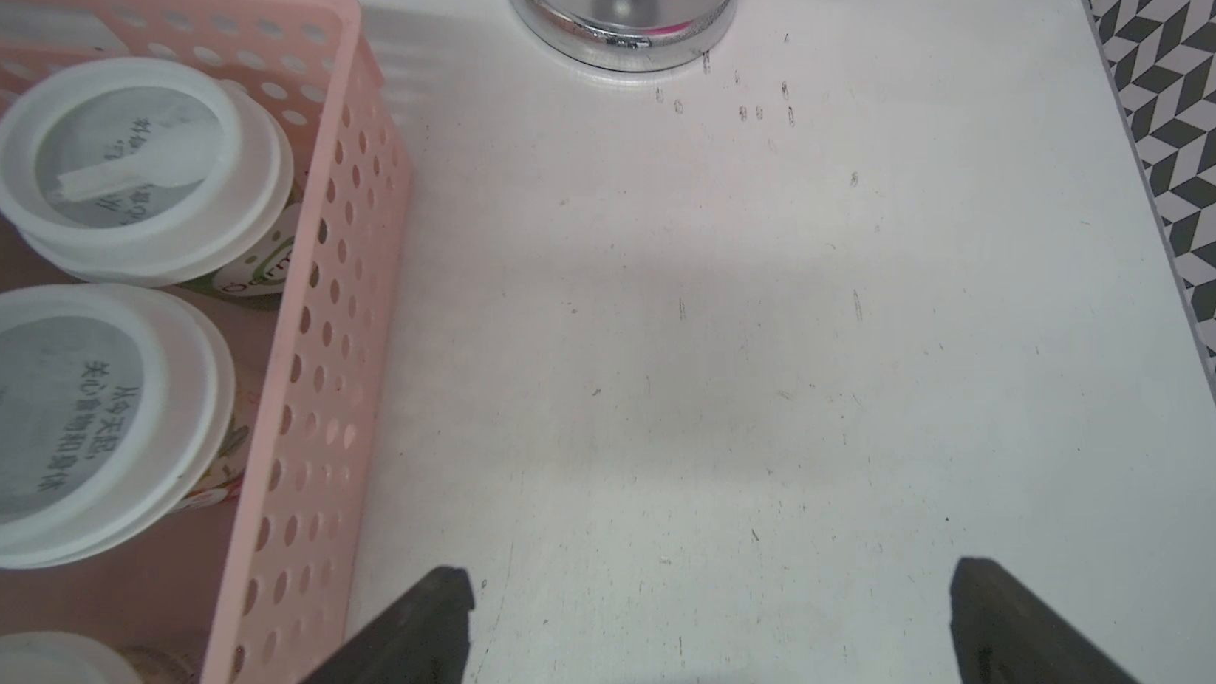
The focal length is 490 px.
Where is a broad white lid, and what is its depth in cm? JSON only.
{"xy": [163, 234], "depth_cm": 15.0}
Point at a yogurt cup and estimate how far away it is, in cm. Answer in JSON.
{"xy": [89, 394], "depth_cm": 14.3}
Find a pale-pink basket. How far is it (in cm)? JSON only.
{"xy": [267, 28], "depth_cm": 18.6}
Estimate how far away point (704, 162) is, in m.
0.292
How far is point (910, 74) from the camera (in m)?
0.348
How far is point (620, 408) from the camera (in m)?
0.237
